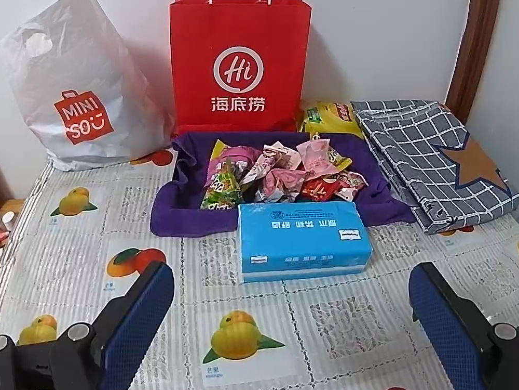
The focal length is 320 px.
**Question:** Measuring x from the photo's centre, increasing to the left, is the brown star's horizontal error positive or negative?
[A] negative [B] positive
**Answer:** A

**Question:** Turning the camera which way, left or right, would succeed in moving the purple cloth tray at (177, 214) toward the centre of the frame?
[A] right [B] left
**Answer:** B

